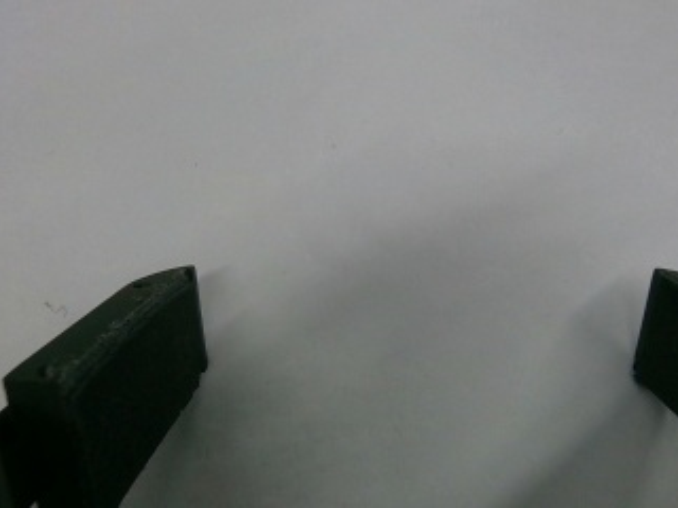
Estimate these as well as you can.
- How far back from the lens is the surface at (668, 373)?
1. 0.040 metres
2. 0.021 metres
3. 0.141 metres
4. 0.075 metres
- 4. 0.075 metres
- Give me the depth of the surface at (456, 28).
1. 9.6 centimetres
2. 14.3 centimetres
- 2. 14.3 centimetres
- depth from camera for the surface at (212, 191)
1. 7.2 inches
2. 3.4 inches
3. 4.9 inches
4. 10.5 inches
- 3. 4.9 inches
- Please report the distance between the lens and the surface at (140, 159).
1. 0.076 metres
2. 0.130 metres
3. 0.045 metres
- 2. 0.130 metres
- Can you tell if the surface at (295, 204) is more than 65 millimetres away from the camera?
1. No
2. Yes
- 2. Yes
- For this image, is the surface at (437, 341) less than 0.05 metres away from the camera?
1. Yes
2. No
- 2. No
